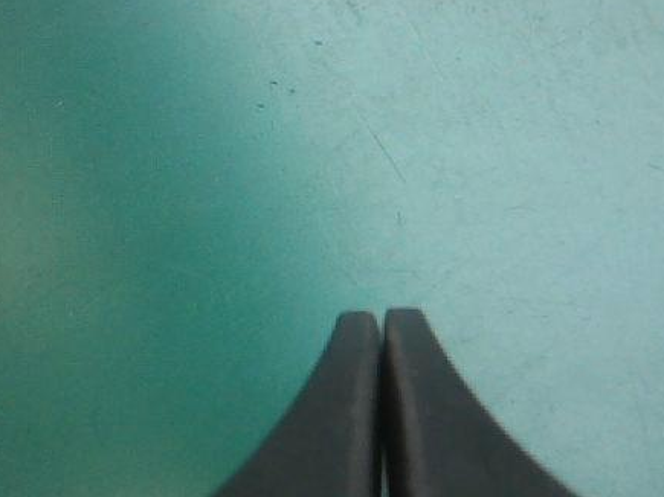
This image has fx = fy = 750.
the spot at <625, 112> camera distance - 0.327 m
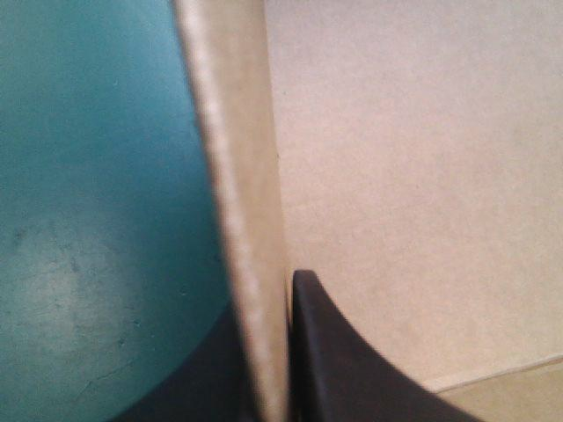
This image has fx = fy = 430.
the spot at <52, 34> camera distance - 0.232 m
